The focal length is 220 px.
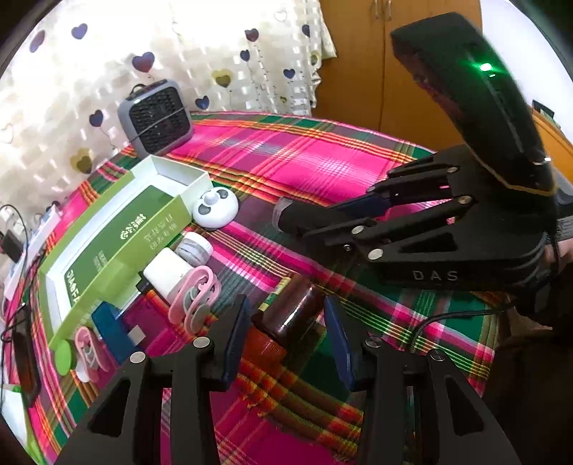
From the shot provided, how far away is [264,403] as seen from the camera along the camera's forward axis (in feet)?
0.345

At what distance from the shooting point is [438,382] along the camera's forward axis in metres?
0.048

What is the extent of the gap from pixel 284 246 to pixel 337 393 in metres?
0.116

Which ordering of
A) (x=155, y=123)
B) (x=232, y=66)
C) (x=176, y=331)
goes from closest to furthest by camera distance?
(x=176, y=331) < (x=155, y=123) < (x=232, y=66)

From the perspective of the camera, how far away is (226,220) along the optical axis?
193 millimetres

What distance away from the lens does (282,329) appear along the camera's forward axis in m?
0.110

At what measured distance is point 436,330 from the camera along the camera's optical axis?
0.385 feet

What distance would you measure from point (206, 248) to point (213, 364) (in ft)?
0.351

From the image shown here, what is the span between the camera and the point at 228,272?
6.56 inches

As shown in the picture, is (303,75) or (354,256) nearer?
(354,256)

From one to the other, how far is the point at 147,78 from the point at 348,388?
27.61 inches

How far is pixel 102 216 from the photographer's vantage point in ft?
0.736

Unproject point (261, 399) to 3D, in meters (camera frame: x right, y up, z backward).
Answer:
(-0.014, -0.093, -0.107)

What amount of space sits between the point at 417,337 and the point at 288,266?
106 mm

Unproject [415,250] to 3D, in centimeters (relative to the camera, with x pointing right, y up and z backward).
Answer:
(5.6, -0.3, -8.4)

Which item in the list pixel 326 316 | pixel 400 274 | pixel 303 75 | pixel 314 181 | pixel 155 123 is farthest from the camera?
pixel 303 75

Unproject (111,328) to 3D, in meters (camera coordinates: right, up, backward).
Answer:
(-0.132, -0.064, -0.119)

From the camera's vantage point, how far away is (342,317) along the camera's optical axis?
9.2 centimetres

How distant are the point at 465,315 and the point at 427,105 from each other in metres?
0.913

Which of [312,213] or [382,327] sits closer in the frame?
[382,327]

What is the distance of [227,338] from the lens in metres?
0.080

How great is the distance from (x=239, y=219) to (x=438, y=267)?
6.65 inches

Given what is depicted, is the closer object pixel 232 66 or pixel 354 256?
pixel 354 256
